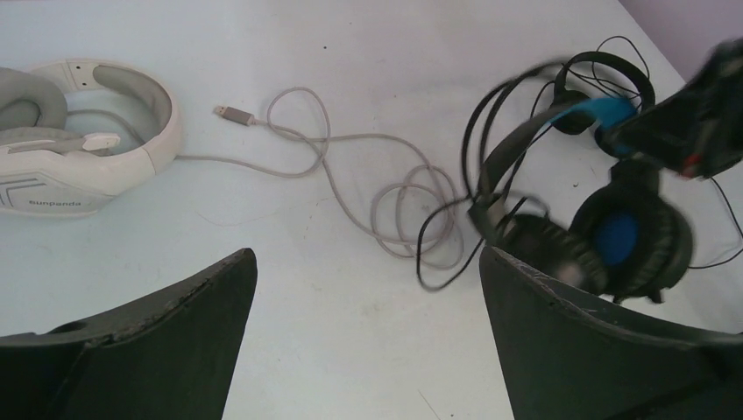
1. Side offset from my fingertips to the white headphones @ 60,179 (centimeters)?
left: 28.7 cm
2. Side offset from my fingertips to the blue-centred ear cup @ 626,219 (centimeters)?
right: 23.0 cm
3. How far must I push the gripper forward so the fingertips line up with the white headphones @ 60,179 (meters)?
~0.161 m
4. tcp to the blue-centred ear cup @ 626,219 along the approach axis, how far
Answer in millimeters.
~126 mm
